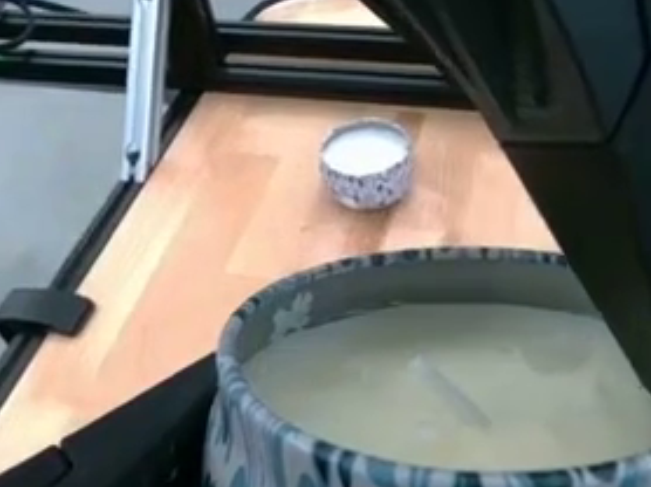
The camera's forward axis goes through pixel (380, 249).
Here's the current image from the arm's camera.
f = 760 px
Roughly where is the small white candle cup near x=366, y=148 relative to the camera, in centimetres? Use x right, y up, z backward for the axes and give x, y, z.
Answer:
(-1.1, 6.6, -49.2)
